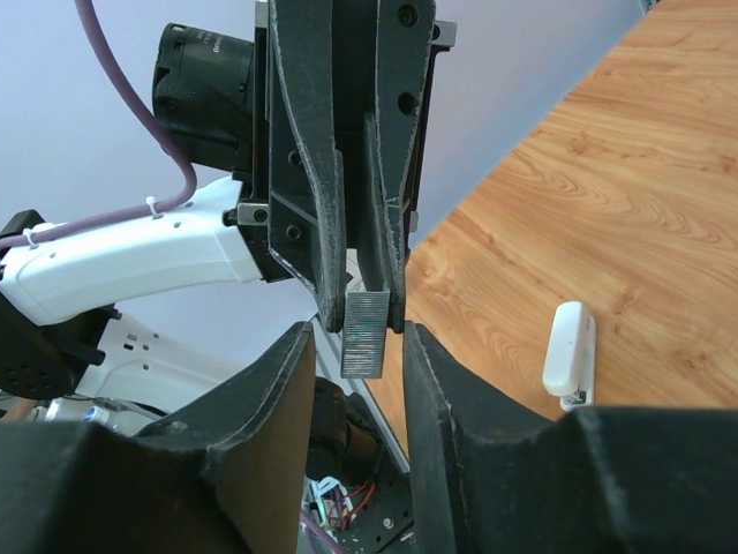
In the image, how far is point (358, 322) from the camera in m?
0.14

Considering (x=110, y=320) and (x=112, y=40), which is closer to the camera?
(x=110, y=320)

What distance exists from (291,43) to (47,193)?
58.9cm

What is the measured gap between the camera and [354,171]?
174 millimetres

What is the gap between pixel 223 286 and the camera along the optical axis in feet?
2.52

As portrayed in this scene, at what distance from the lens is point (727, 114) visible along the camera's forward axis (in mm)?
551

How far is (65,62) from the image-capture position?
1.836 feet

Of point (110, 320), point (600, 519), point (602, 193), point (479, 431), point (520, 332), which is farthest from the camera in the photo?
point (602, 193)

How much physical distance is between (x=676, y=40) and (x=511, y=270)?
15.35 inches

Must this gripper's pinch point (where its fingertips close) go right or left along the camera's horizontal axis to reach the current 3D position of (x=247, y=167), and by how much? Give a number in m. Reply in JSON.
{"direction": "left", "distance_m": 0.061}

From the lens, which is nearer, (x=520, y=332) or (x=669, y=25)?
(x=520, y=332)

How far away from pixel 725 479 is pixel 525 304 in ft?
1.89

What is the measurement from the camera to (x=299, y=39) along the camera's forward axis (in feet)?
0.55

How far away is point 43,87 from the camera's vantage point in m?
0.56

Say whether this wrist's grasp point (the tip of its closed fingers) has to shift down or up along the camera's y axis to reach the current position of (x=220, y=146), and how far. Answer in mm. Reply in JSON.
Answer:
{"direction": "up", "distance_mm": 90}

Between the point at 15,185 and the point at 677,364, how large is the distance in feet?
2.47

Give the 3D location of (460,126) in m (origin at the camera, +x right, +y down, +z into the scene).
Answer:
(0.142, -0.235, 0.772)

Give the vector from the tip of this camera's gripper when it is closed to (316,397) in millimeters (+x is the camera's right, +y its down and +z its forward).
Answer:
(-44, 106, 355)

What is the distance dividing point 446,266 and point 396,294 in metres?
0.57

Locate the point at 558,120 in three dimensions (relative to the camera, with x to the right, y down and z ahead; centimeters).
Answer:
(27.9, -23.0, 73.1)

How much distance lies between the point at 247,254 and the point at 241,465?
0.27 m

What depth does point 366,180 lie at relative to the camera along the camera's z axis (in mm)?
165

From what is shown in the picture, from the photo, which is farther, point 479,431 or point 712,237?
point 712,237

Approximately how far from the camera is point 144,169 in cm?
64.3

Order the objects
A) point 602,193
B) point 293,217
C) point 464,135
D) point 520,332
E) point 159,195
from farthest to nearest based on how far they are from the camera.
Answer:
1. point 464,135
2. point 159,195
3. point 602,193
4. point 520,332
5. point 293,217

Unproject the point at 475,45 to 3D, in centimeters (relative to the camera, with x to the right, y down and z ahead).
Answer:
(15.6, -33.9, 72.3)

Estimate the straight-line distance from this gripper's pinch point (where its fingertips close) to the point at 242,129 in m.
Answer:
0.16
